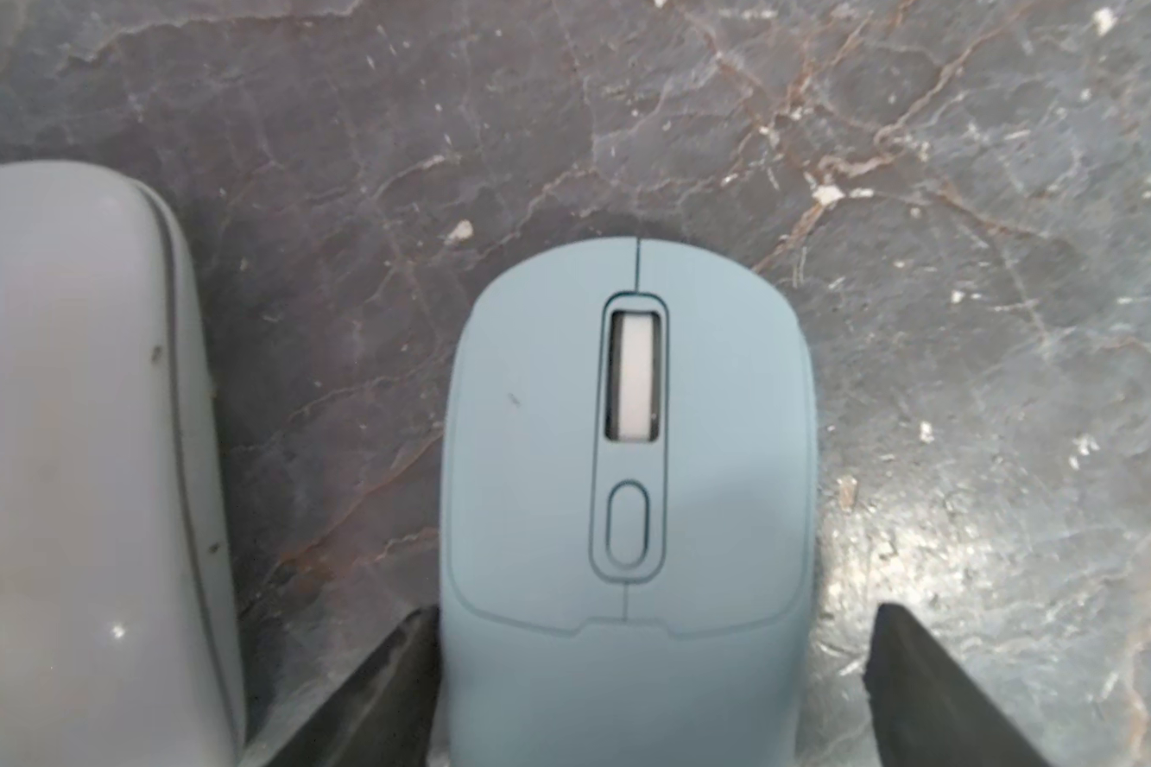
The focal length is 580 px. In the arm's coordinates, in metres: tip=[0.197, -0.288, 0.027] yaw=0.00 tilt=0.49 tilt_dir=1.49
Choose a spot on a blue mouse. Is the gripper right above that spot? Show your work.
Blue mouse: at (632, 433)
Going straight down, the gripper lands at: (649, 649)
Gap right in the picture: about -0.003 m
Gap up in the picture: about 0.034 m
Picture right, in the arm's axes = (cos(yaw), sin(yaw)) = (cos(0.00), sin(0.00)) = (1.000, 0.000)
Picture up, in the arm's axes = (-sin(yaw), cos(yaw)) = (0.000, 1.000)
Move = gap right * picture right + gap up * picture up = -0.003 * (1.000, 0.000) + 0.034 * (0.000, 1.000) = (-0.003, 0.034) m
New position = tip + move = (0.197, -0.288) + (-0.003, 0.034) = (0.194, -0.254) m
Length of the move = sqrt((-0.003)^2 + 0.034^2) = 0.034 m
Lined up (within 0.02 m)? 0.034 >= 0.02, so no
